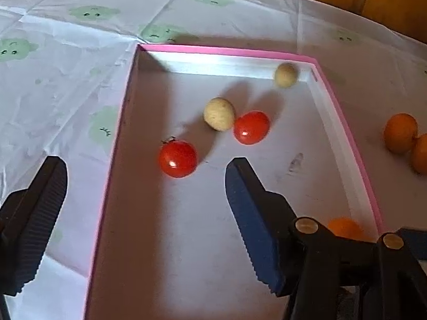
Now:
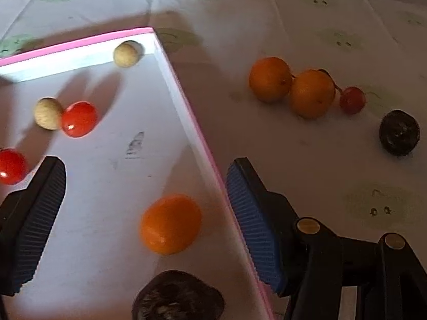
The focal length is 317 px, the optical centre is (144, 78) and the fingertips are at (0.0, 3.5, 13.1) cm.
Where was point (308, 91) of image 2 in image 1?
out of view
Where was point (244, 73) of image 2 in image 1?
[380, 122]
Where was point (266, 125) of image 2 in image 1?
[392, 172]
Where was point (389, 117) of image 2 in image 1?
out of view
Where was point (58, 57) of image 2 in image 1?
[222, 60]
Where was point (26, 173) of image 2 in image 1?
[194, 169]
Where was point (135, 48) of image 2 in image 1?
[295, 73]
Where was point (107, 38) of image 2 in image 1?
[271, 56]
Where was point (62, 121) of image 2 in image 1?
[237, 126]
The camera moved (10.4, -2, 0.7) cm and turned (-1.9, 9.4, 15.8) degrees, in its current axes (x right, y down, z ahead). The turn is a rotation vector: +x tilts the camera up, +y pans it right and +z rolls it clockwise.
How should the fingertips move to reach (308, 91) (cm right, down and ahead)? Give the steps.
Same point in image 1: out of view, so can't triangulate
Depth ≈ 23.6 cm
Right of the camera ≈ 13.5 cm
Down from the camera ≈ 1.1 cm
From the fingertips = (right, down, depth) - fingertips = (13.5, 1.1, 23.6) - (0.0, 3.5, 13.1) = (13.5, -2.4, 10.5) cm
If I closed now, would that point be between the fingertips? no
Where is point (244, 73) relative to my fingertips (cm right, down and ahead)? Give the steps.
Same point in image 1: (380, 122)
Lens distortion: too large to triangulate
Depth ≈ 29.8 cm
Right of the camera ≈ 9.7 cm
Down from the camera ≈ -0.4 cm
From the fingertips = (right, down, depth) - fingertips = (9.7, -0.4, 29.8) - (0.0, 3.5, 13.1) = (9.7, -3.9, 16.7) cm
If I closed now, would that point be between the fingertips? no
